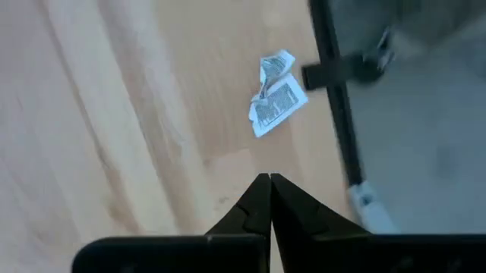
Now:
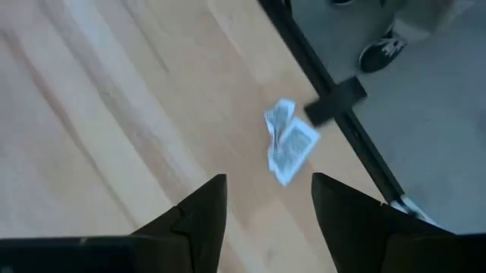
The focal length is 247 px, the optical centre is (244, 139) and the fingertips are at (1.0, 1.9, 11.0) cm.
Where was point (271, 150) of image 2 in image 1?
[256, 98]
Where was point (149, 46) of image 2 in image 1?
out of view
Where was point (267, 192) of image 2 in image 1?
[239, 139]
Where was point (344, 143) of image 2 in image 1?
[327, 117]
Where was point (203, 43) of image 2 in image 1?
out of view
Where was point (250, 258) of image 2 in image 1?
[202, 197]
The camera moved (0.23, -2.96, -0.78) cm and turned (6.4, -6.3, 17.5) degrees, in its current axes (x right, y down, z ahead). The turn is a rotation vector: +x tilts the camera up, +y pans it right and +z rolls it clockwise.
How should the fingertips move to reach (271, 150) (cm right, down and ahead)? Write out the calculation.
In image 1: (256, 98)
Lens distortion: small
Without the rotation = (256, 98) rotated by (-6.4, 6.3, -17.5) degrees = (274, 120)
Parallax in y = 120 − 150 = -30 px
Pixels from centre = 120 − 139 = -19 px
Depth = (focal length × move down − pixels from centre × move ahead) / parallax = (247 × (-2.96) − (-19) × (-0.78)) / (-30) = (-731.12 − 14.82) / (-30) = -745.94 / (-30) = 24.9 cm
Right of the camera = (x − centre x) × depth / focal length = (271 − 244) × 24.9 / 247 = 2.7 cm
Down from the camera = (y − centre y) × depth / focal length = (150 − 139) × 24.9 / 247 = 1.1 cm
From the fingertips = (right, down, depth) − fingertips = (2.7, 1.1, 24.9) − (1.0, 1.9, 11.0) = (1.7, -0.8, 13.9) cm
Between the fingers? no
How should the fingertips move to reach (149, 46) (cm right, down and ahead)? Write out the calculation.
In image 1: out of view, so can't triangulate
Estimated depth ≈ 24.2 cm
Right of the camera = (x − centre x) × depth / focal length = (149 − 244) × 24.2 / 247 = -9.3 cm
Down from the camera = (y − centre y) × depth / focal length = (46 − 139) × 24.2 / 247 = -9.1 cm
From the fingertips = (right, down, depth) − fingertips = (-9.3, -9.1, 24.2) − (1.0, 1.9, 11.0) = (-10.3, -11.0, 13.2) cm
Between the fingers? no
